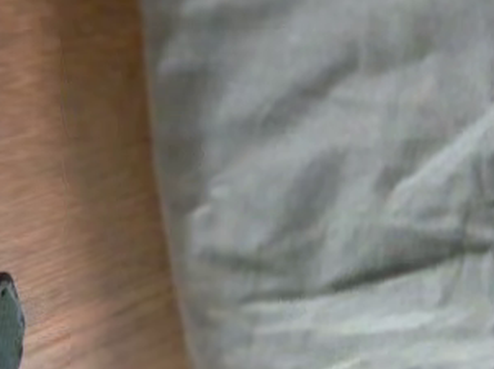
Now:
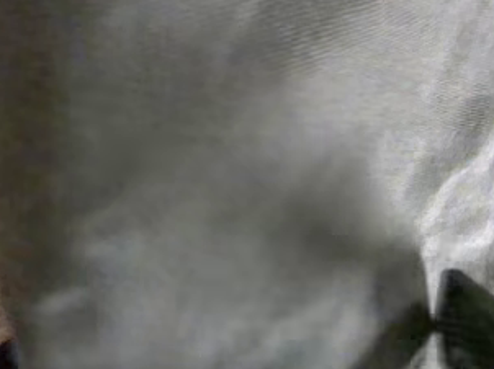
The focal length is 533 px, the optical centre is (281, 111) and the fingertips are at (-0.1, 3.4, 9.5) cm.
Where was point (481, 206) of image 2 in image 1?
[440, 205]
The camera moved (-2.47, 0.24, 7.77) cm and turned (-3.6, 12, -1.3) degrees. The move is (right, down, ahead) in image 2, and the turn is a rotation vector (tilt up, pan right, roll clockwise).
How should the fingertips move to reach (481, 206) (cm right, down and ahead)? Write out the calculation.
In image 1: (440, 205)
Lens distortion: small
Without the rotation = (440, 205) rotated by (3.6, -12, 1.3) degrees = (321, 170)
Shift in x = 321 - 481 = -160 px
Pixels from centre = 321 - 281 = 40 px
Depth = (focal length × move right - pixels from centre × move ahead) / shift = (533 × (-2.47) - 40 × 7.77) / (-160) = (-1316.51 - 310.8) / (-160) = -1627.31 / (-160) = 10.2 cm
Right of the camera = (x - centre x) × depth / focal length = (481 - 281) × 10.2 / 533 = 3.8 cm
Down from the camera = (y - centre y) × depth / focal length = (206 - 111) × 10.2 / 533 = 1.8 cm
From the fingertips = (right, down, depth) - fingertips = (3.8, 1.8, 10.2) - (-0.1, 3.4, 9.5) = (3.9, -1.6, 0.7) cm
Between the fingers? maybe
